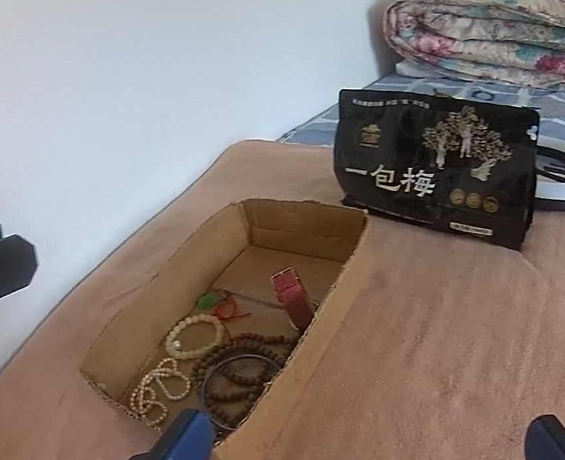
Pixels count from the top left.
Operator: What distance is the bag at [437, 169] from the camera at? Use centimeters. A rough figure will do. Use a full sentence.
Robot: The bag at [437, 169] is at a depth of 42 centimeters.
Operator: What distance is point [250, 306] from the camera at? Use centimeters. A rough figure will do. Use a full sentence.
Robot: Point [250, 306] is at a depth of 39 centimeters.
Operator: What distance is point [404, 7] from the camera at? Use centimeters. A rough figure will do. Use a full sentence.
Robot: Point [404, 7] is at a depth of 100 centimeters.
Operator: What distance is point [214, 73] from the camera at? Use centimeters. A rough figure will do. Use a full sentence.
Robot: Point [214, 73] is at a depth of 69 centimeters.
